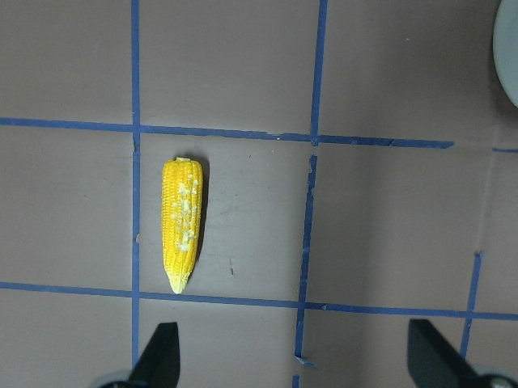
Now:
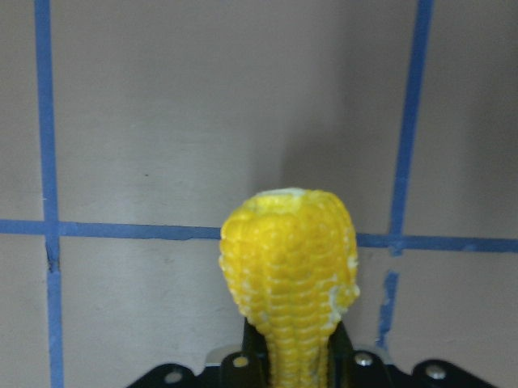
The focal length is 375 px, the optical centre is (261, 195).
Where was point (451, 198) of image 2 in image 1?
[342, 115]
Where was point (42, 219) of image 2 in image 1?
[131, 123]
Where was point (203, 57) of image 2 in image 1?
[215, 40]
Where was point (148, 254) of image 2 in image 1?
[185, 143]
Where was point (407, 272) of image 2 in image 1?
[321, 155]
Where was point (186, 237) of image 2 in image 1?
[205, 134]
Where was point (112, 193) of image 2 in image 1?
[167, 110]
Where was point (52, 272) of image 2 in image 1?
[135, 152]
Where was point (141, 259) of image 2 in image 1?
[181, 145]
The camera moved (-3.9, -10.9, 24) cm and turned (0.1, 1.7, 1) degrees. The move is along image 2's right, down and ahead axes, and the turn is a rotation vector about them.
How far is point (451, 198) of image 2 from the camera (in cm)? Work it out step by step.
In image 1: (342, 115)
Lens distortion: small
With the camera's turn undone = (342, 115) rotated by (-0.1, -1.7, -1) degrees = (329, 115)
Parallax in x = 329 - 451 = -122 px
Pixels from centre = 329 - 261 = 68 px
Depth = (focal length × move right - pixels from centre × move ahead) / parallax = (375 × (-3.9) - 68 × 24) / (-122) = (-1462.5 - 1632) / (-122) = -3094.5 / (-122) = 25.4 cm
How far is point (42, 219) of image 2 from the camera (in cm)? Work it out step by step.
In image 1: (131, 123)
Lens distortion: small
With the camera's turn undone = (131, 123) rotated by (-0.1, -1.7, -1) degrees = (117, 125)
Parallax in y = 125 - 219 = -94 px
Pixels from centre = 125 - 195 = -70 px
Depth = (focal length × move down - pixels from centre × move ahead) / parallax = (375 × (-10.9) - (-70) × 24) / (-94) = (-4087.5 - (-1680)) / (-94) = -2407.5 / (-94) = 25.6 cm
